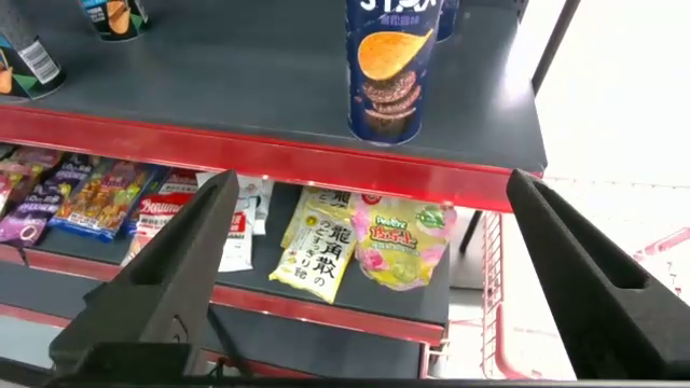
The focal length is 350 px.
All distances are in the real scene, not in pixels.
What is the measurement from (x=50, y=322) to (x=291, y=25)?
3.913 feet

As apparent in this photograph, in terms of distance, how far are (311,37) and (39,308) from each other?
1.20 meters

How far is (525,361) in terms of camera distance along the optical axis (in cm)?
38.3

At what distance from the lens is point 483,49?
0.39 m

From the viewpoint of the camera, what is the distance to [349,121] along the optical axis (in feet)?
1.00

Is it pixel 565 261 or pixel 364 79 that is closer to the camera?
pixel 565 261

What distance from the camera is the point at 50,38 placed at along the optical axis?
1.485 feet

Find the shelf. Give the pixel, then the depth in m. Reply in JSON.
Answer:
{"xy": [238, 74], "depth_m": 0.377}

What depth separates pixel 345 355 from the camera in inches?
37.66

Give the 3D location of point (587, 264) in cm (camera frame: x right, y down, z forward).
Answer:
(5.6, 1.6, 8.0)

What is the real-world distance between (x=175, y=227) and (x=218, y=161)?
0.839 feet

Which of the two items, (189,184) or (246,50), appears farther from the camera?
(189,184)

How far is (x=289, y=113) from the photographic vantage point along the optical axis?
0.33 m

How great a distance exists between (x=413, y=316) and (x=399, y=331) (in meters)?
0.04

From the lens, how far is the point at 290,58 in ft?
1.29

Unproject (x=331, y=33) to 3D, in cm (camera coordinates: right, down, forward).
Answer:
(-1.2, -19.5, 42.8)

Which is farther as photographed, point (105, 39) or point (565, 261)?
point (105, 39)

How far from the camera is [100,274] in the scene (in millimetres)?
736
